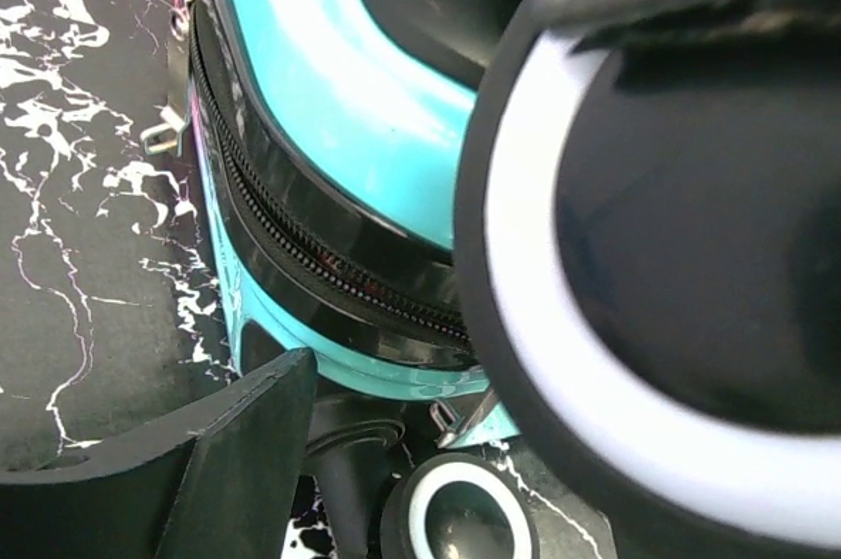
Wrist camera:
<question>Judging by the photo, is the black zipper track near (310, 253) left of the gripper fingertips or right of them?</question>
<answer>left</answer>
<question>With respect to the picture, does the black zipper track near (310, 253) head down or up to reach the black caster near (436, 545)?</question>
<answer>down</answer>
